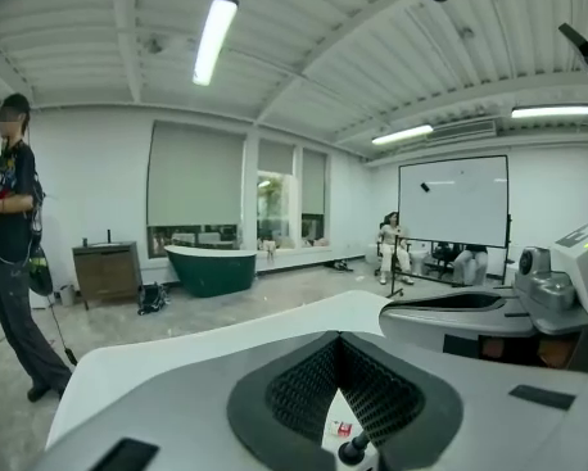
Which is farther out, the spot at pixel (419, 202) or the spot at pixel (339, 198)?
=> spot at pixel (339, 198)
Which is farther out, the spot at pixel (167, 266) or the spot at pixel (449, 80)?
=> spot at pixel (167, 266)
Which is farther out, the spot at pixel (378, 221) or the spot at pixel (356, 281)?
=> spot at pixel (378, 221)
